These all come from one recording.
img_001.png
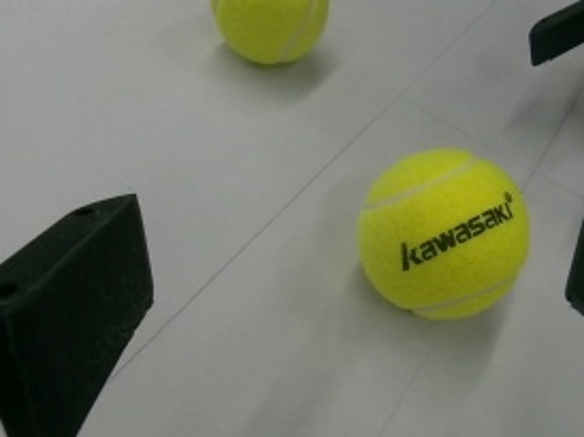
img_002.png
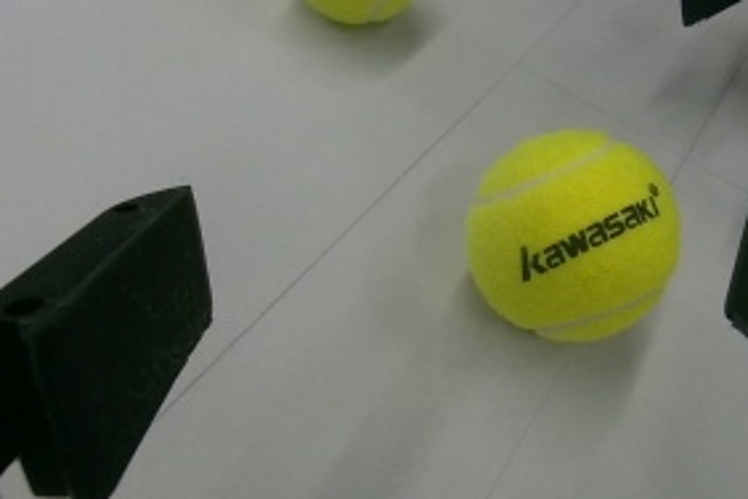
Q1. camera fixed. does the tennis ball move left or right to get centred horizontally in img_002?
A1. left

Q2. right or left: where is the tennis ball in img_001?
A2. right

